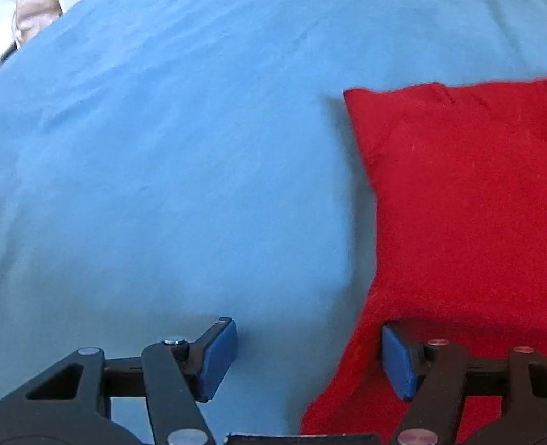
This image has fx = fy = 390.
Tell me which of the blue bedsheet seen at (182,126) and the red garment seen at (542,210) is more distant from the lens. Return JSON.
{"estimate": "blue bedsheet"}
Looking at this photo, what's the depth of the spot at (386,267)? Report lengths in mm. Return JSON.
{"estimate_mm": 144}
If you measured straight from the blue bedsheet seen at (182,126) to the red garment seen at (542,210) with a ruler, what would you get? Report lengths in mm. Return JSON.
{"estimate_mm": 203}
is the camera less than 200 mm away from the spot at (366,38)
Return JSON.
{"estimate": false}
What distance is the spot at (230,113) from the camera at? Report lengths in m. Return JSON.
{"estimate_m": 0.230}
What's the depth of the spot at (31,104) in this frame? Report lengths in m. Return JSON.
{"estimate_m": 0.274}
